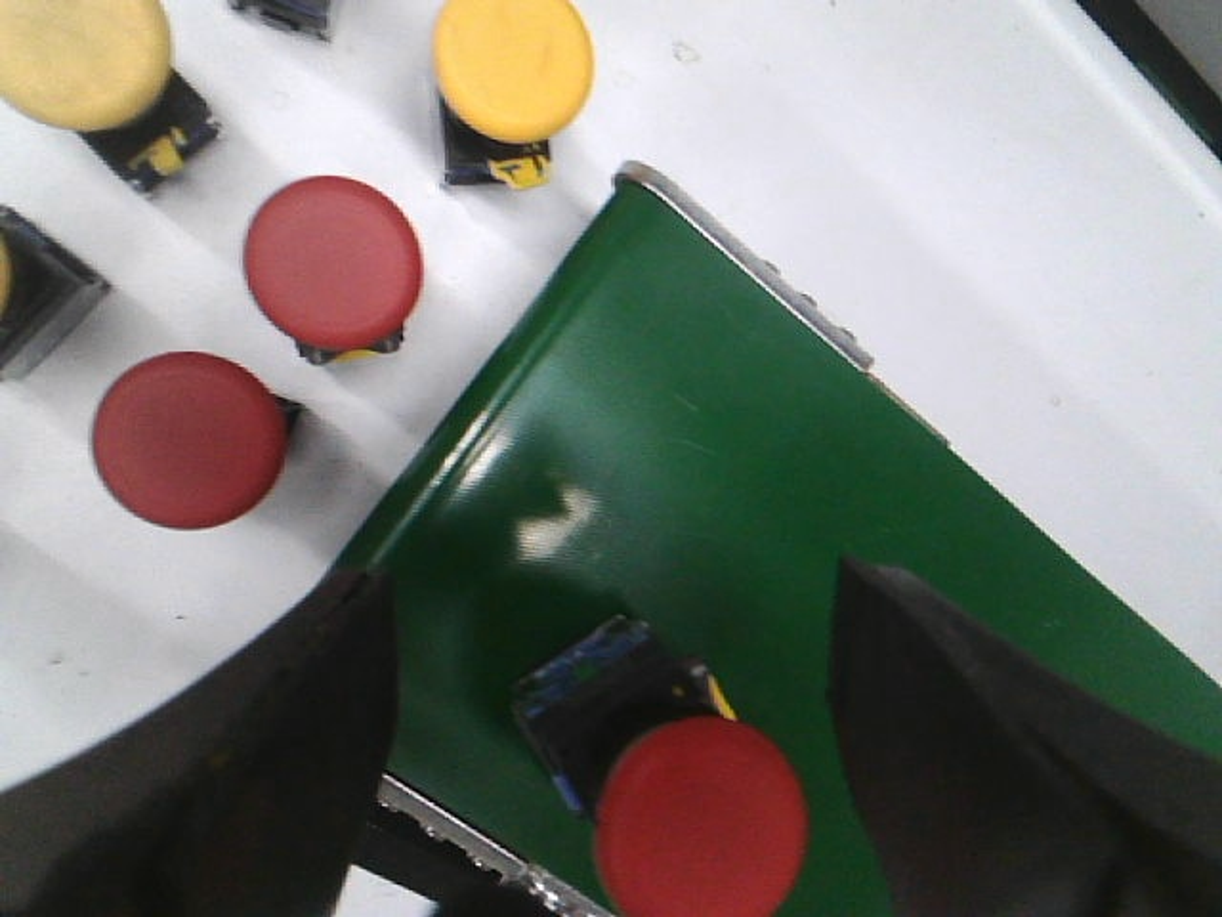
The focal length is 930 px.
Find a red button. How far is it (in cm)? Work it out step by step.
Position in the image: (188, 430)
Edges: (149, 518), (228, 361)
Apparent size = sqrt((228 - 149)^2 + (518 - 361)^2) = 176 px
Physical size ≈ 3.7 cm
Distance from the camera = focal length * physical size / apparent size = 930 * 3.7 / 176 = 19.6 cm
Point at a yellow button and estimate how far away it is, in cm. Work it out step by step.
Position in the image: (510, 58)
Edges: (436, 71), (592, 71)
Apparent size = 592 - 436 = 156 px
Physical size ≈ 3.7 cm
Distance from the camera = focal length * physical size / apparent size = 930 * 3.7 / 156 = 22.1 cm
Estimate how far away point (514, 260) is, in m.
0.293
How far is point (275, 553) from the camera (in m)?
0.279
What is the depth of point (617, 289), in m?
0.230
